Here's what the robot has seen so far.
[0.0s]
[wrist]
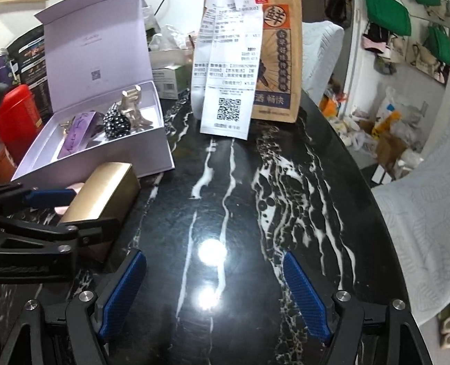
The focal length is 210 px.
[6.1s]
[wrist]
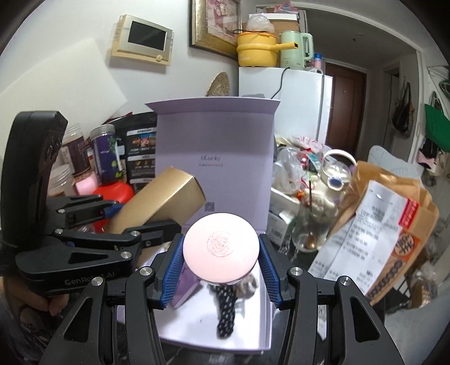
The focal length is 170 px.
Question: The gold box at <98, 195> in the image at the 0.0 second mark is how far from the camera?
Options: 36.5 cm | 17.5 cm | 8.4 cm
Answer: 17.5 cm

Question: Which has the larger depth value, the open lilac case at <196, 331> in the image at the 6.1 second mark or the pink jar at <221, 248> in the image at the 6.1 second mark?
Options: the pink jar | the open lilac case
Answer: the open lilac case

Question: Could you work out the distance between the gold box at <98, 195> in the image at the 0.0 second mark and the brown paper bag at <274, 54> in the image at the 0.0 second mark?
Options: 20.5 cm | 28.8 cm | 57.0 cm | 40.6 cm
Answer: 28.8 cm

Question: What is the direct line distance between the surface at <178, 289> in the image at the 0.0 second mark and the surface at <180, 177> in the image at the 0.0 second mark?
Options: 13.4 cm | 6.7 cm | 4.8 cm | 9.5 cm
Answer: 13.4 cm

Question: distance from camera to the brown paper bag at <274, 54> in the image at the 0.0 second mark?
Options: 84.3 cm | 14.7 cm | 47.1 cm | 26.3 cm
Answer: 26.3 cm

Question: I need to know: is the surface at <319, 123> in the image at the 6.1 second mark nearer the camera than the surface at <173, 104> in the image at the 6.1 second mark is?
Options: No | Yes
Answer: No

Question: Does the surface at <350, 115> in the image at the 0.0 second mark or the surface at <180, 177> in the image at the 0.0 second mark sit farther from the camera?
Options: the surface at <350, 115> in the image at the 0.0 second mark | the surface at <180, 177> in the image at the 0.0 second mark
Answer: the surface at <350, 115> in the image at the 0.0 second mark

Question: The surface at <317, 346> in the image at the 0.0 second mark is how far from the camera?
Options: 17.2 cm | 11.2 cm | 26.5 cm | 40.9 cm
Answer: 11.2 cm

